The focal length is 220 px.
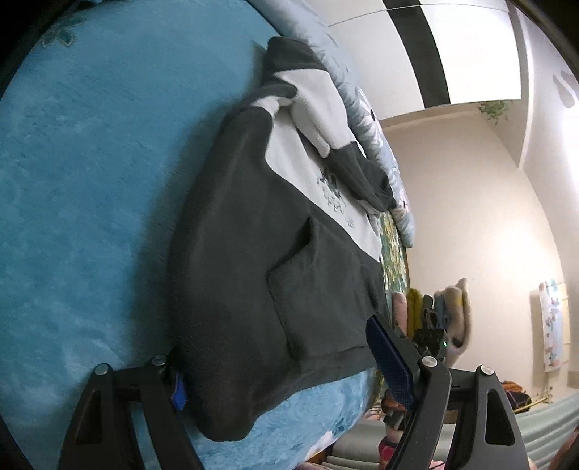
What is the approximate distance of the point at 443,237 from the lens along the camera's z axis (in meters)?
2.113

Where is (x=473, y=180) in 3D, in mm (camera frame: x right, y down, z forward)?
(2292, -930, 2032)

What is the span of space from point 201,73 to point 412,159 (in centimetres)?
330.5

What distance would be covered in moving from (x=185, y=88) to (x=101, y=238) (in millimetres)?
145

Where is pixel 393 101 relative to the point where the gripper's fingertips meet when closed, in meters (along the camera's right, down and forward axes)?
(0.907, -1.421, 1.387)

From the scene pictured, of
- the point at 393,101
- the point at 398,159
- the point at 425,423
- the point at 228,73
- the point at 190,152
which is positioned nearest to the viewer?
the point at 425,423

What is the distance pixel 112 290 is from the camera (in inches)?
3.44

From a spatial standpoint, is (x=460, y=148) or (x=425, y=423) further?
(x=460, y=148)

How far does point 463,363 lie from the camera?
5.113ft

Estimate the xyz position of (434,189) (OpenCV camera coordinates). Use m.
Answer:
(1.798, -0.820, 2.347)

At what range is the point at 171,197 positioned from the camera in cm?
12.8

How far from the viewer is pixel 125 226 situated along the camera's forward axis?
0.330 feet

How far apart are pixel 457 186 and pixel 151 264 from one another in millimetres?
3093

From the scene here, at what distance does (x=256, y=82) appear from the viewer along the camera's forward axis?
0.746 feet

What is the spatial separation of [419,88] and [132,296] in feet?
7.435

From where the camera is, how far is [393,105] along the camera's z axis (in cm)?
156.1

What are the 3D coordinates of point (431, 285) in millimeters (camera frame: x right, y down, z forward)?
(1486, 339, 2047)

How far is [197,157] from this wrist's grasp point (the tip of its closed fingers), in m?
0.132

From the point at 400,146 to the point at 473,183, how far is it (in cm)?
128.5

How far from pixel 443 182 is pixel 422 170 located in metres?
0.358

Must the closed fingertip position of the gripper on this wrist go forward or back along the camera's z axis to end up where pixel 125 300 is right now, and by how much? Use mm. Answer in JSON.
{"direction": "back", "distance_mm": 38}

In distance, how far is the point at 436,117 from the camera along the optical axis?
2579 mm

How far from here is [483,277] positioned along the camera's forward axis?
170.7cm

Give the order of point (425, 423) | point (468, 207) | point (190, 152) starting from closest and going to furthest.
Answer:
point (425, 423)
point (190, 152)
point (468, 207)

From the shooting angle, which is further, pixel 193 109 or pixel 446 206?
pixel 446 206

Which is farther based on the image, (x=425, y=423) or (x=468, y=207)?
(x=468, y=207)

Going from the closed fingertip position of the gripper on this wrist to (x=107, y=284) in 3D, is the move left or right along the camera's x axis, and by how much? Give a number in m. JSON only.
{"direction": "left", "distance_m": 0.097}
